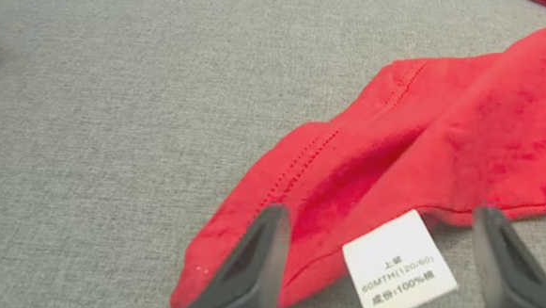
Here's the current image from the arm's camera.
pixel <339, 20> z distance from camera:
30.6 cm
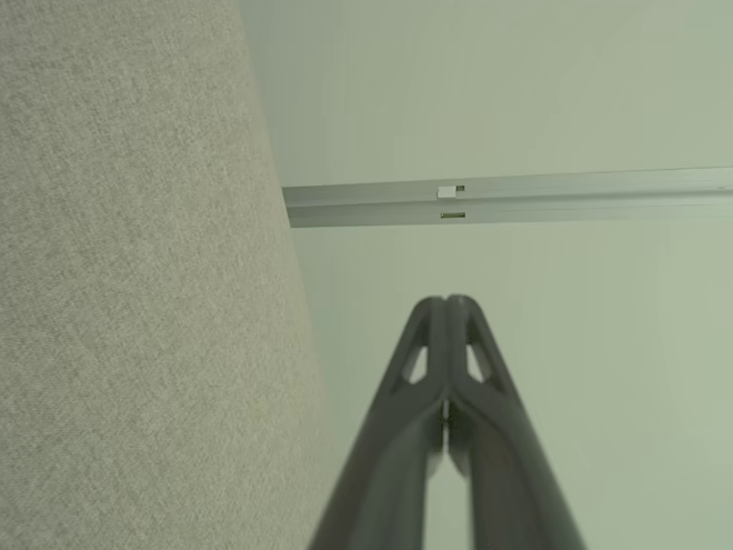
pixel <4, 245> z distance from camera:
17.7 cm
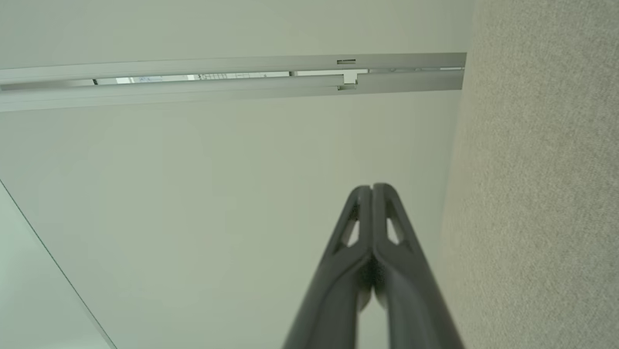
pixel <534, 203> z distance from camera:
23.0 cm
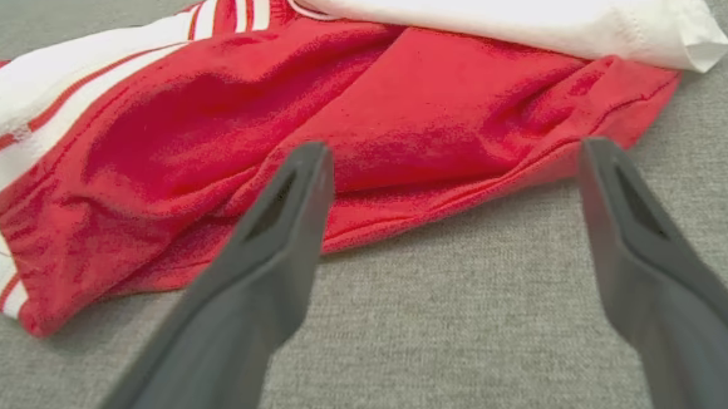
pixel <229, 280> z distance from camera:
8.3 cm
